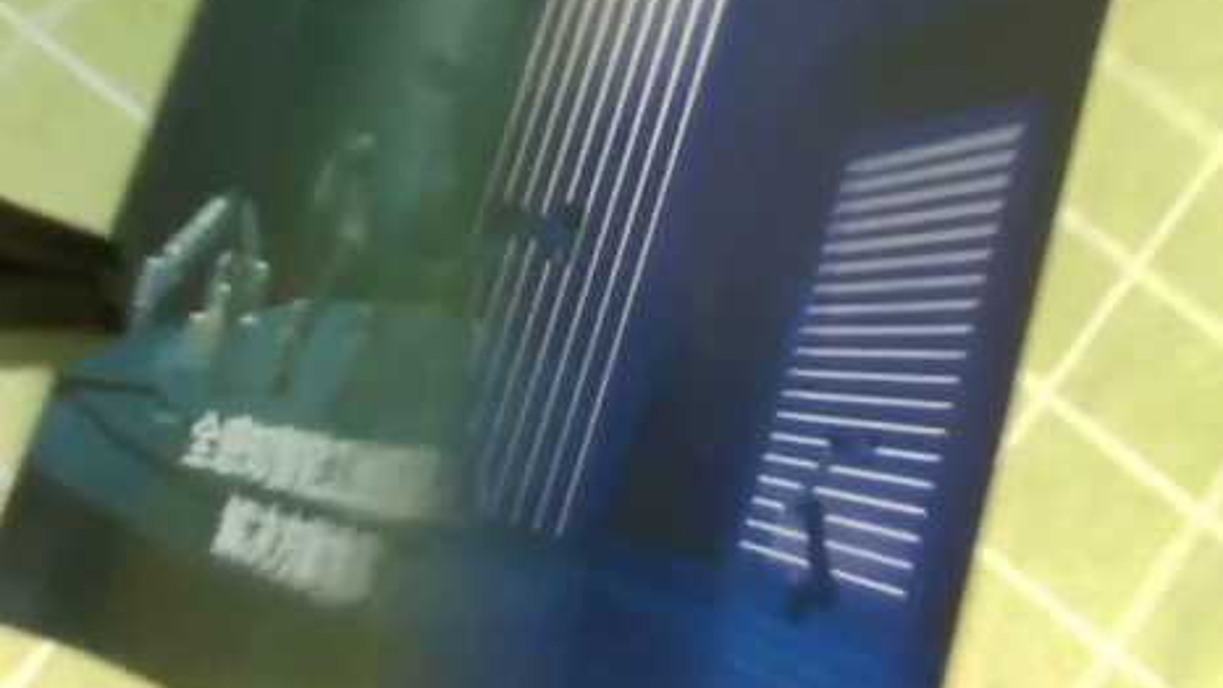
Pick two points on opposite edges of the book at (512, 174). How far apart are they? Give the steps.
Physical size: about 21.1 cm
Edges: (179, 58), (1019, 352)
Size in the image = sqrt((1019 - 179)^2 + (352 - 58)^2) = 890 px
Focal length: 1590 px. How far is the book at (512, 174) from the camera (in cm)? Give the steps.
Distance = focal length * physical size / size in the image = 1590 * 21.1 / 890 = 37.7 cm
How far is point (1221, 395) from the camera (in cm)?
40.2
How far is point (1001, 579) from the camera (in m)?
0.384
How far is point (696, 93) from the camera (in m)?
0.387
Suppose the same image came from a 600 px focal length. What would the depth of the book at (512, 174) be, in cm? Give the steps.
Distance = focal length * physical size / size in the image = 600 * 21.1 / 890 = 14.2 cm
